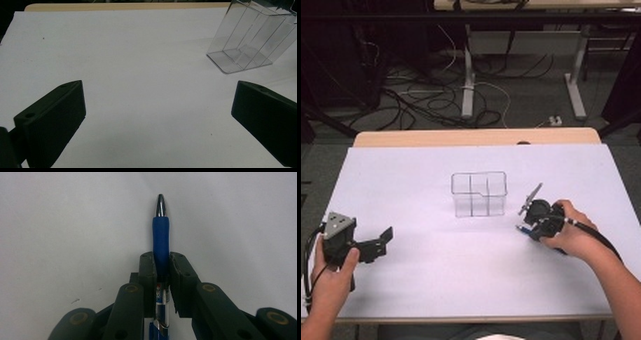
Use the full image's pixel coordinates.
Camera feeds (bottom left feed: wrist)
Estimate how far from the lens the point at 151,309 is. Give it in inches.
3.0

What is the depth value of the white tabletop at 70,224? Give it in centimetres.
10.5

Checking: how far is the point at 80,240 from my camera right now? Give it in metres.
0.106

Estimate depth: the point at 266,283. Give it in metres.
0.122

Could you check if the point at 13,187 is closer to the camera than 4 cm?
No.

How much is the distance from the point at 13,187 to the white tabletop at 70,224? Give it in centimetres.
4.3

